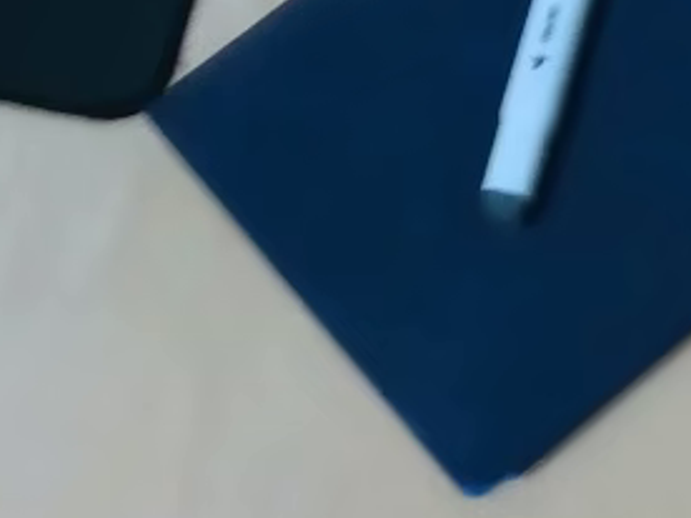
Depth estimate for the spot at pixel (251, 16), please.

19.5 in

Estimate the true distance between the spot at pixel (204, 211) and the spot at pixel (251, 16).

2.7 in

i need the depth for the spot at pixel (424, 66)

18.2 in

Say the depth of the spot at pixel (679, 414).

16.9 in

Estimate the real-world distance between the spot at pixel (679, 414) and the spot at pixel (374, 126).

4.9 in

